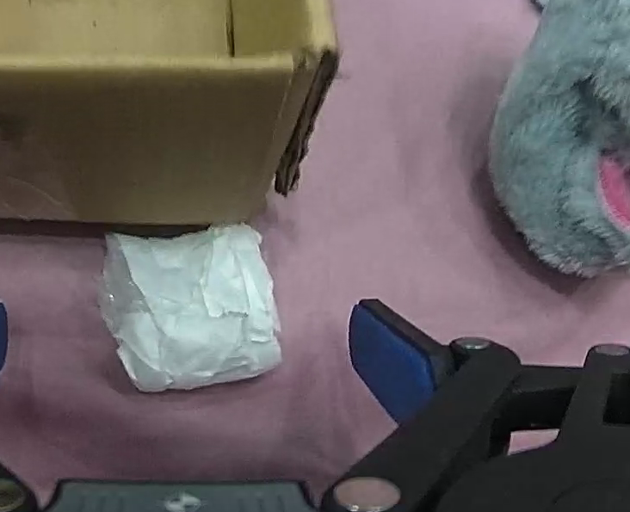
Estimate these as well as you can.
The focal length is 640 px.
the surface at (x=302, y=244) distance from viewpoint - 18.9 centimeters
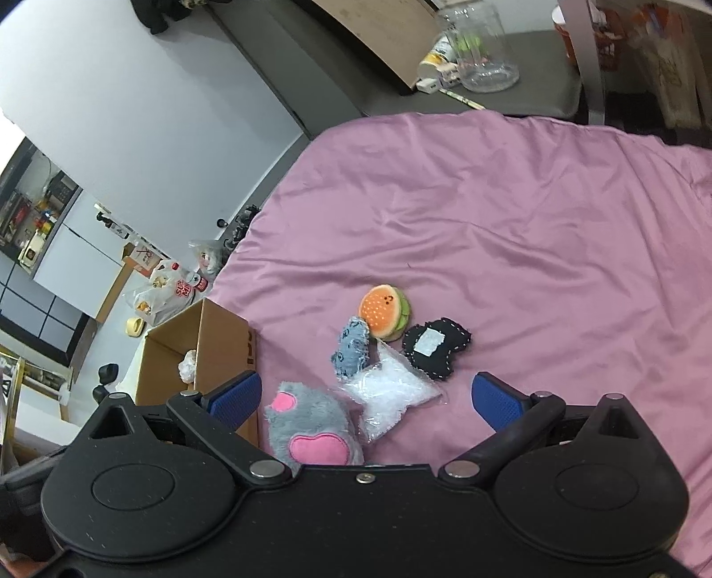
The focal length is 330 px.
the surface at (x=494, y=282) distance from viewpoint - 30.2 centimeters
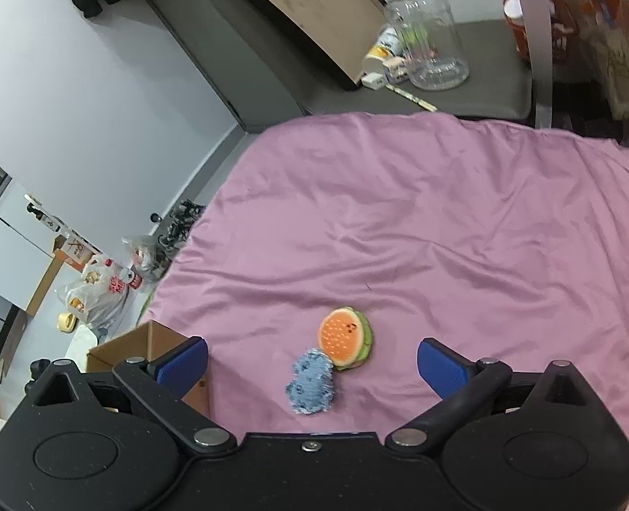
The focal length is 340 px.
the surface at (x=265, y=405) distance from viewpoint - 33.1 centimeters
